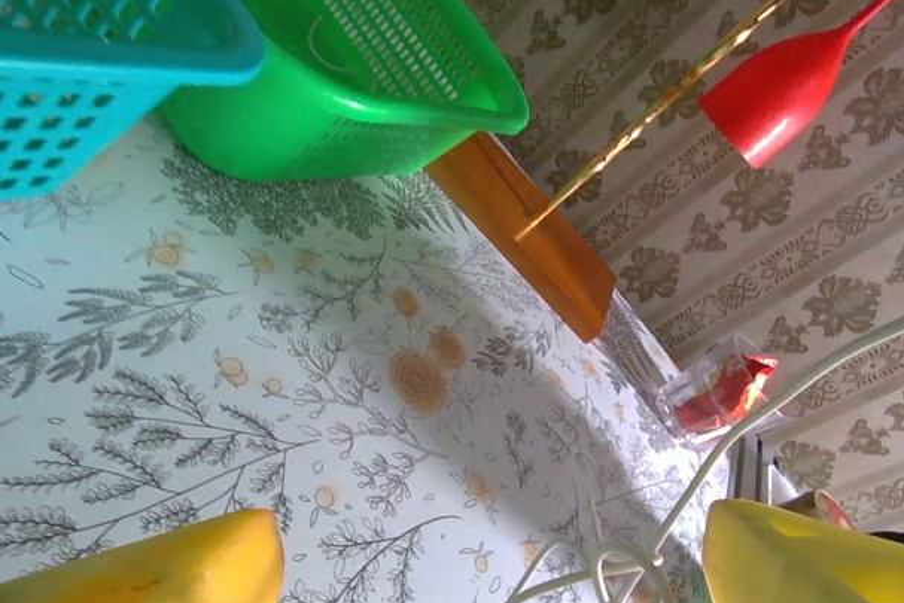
Distance between end-effector fingertips and the green basket at (382, 72)? -> ~44.5 cm
Left/right offset of the teal basket at (61, 106) with respect to the end effector? -> 13.2 cm to the left
How far is the teal basket at (61, 106) displaced vertically from the end effector's aim, in the end effector frame? -> 5.5 cm up
Still short of the teal basket at (61, 106) after the jaws advance 5 cm straight ahead? Return a boolean. -> true
